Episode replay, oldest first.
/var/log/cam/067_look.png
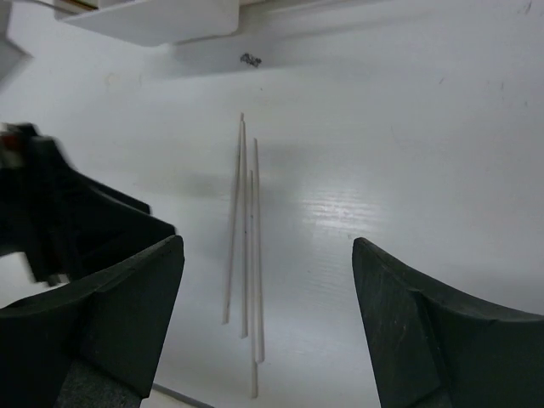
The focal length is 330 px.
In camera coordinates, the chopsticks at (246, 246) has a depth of 35.6 centimeters.
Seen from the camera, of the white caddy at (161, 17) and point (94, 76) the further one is point (94, 76).
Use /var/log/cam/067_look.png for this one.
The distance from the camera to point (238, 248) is 35.9 centimeters.
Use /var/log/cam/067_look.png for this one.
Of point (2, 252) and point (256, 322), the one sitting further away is point (256, 322).
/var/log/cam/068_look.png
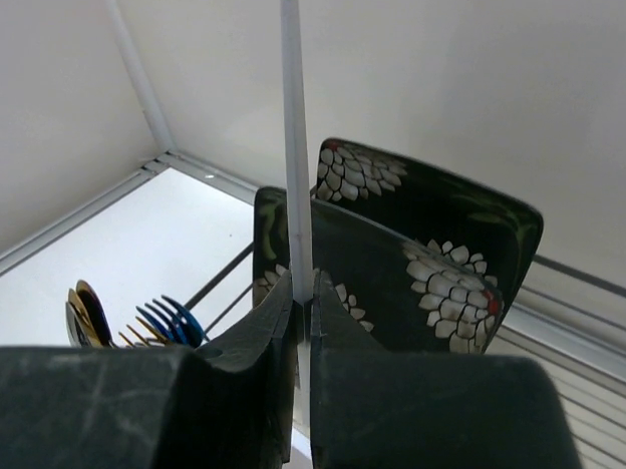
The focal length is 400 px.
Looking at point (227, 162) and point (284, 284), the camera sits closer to point (284, 284).
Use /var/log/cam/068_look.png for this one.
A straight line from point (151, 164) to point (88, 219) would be 17.2 centimeters long.
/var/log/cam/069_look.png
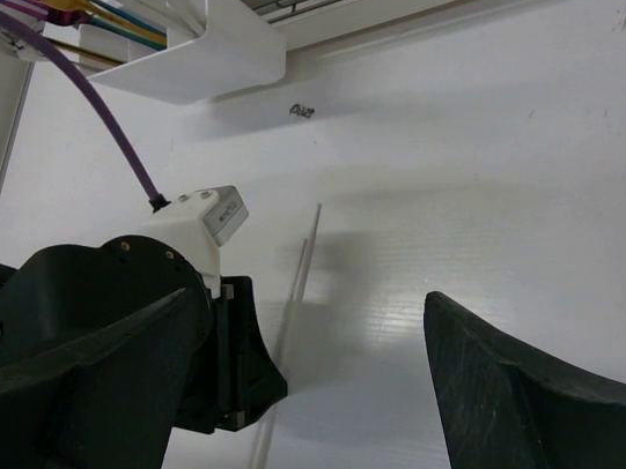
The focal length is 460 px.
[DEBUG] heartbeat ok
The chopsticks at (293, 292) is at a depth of 38.9 centimeters.
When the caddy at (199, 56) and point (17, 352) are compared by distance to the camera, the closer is point (17, 352).
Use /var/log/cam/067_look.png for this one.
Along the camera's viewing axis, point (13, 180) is 18.4 centimeters out.
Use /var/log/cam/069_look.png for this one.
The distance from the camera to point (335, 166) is 40.0 centimeters.
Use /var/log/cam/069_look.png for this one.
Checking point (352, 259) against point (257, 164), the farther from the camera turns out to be point (257, 164).
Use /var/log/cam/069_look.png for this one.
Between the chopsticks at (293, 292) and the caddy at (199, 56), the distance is 20.3 centimeters.
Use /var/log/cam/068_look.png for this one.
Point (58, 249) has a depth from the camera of 59.6 centimeters.
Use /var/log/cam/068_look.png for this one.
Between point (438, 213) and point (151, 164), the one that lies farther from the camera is point (151, 164).
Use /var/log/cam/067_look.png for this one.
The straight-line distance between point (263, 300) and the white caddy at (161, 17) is 28.9 centimeters.
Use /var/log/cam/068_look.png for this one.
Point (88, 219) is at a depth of 64.9 centimeters.
